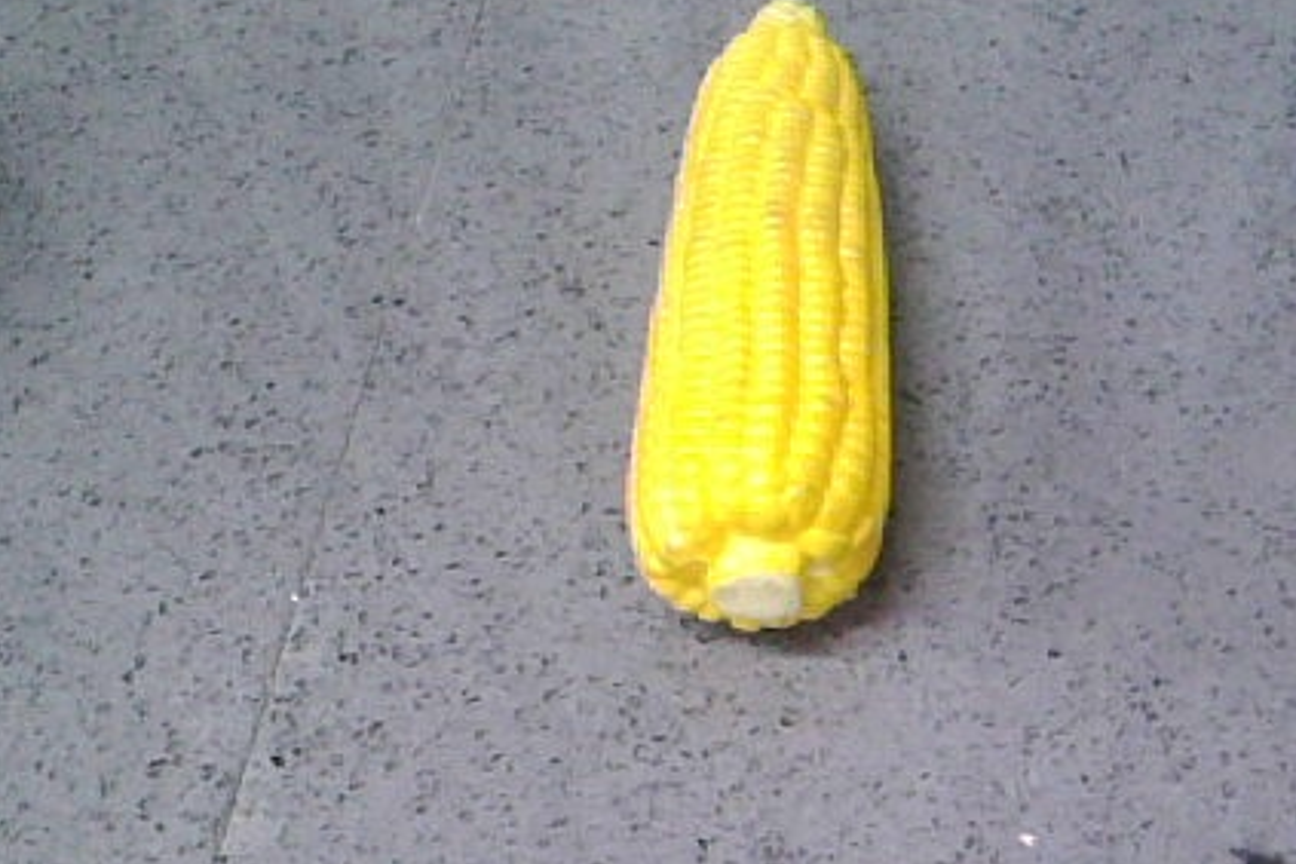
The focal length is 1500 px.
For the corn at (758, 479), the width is 4.7cm.
